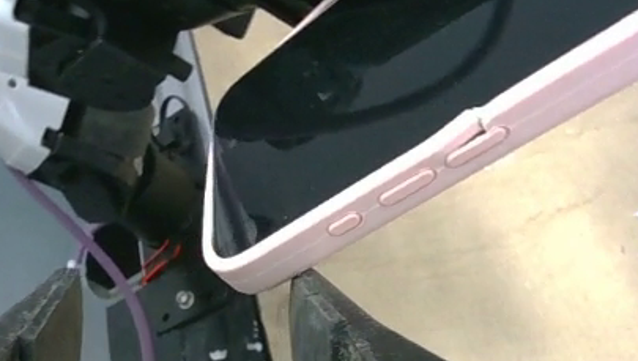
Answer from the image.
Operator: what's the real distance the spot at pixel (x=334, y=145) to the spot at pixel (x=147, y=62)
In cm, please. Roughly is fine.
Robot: The distance is about 17 centimetres.
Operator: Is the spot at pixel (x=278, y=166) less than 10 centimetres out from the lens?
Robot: nope
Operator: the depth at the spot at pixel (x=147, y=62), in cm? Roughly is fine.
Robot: Estimated at 31 centimetres.
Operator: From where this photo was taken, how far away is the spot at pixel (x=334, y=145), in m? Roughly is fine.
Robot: 0.16 metres or so.
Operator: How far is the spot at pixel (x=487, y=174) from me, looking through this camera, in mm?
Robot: 438 millimetres, roughly.
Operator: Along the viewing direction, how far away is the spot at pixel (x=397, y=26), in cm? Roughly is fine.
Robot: It's 17 centimetres away.
